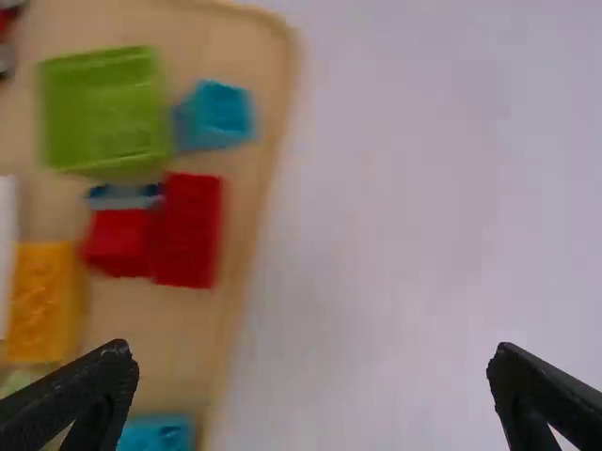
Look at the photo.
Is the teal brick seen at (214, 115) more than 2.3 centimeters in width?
yes
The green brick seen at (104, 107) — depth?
21.7 centimeters
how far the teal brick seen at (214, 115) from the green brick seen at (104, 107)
6.7 centimeters
